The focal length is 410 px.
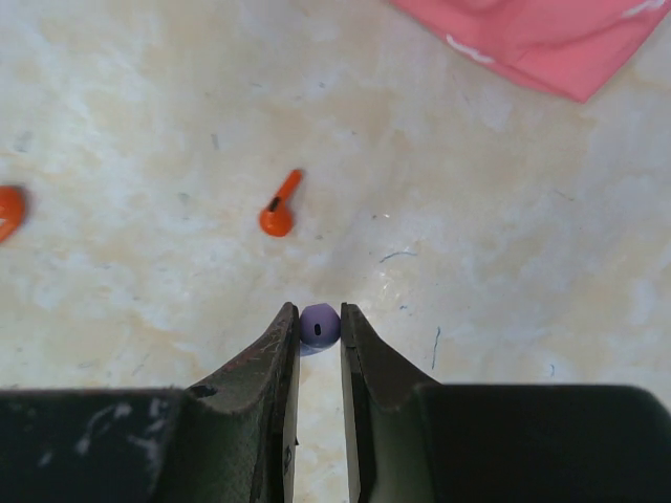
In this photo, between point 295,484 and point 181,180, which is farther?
point 295,484

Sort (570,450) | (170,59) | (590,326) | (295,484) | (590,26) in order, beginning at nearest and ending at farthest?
(570,450) → (590,26) → (170,59) → (590,326) → (295,484)

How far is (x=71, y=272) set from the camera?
8.16 inches

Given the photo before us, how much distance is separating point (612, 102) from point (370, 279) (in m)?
0.141

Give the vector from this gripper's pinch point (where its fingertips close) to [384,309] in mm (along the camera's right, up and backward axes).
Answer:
(29, -8, -64)

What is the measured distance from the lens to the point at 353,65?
186 mm

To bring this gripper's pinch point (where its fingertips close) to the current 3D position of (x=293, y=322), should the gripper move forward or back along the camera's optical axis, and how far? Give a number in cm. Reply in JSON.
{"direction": "back", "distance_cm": 2.7}

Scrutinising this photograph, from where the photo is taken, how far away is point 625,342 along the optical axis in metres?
0.218

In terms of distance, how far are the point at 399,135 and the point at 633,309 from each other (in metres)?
0.154

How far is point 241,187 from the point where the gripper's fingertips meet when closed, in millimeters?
83

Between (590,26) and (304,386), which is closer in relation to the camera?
(590,26)

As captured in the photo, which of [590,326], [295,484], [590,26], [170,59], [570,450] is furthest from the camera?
[295,484]

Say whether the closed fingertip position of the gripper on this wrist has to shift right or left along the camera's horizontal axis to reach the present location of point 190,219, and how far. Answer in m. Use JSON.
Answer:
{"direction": "left", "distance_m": 0.067}

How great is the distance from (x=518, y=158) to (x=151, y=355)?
0.212 m

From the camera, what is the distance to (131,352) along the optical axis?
21.8 centimetres

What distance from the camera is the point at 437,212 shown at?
7.93 inches

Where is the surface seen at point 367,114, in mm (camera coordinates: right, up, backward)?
(15, 65, -191)

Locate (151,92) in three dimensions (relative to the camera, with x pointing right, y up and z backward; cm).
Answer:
(-8.5, 7.5, -18.8)

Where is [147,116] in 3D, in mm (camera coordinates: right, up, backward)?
(-88, 64, -190)

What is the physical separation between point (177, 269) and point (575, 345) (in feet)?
0.697

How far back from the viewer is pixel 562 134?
193mm

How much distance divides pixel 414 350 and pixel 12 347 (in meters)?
0.214

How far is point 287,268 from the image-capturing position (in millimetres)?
207

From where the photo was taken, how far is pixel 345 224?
0.664 ft

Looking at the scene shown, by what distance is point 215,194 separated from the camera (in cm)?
19.8

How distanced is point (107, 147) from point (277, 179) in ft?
0.268

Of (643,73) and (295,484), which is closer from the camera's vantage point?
(643,73)
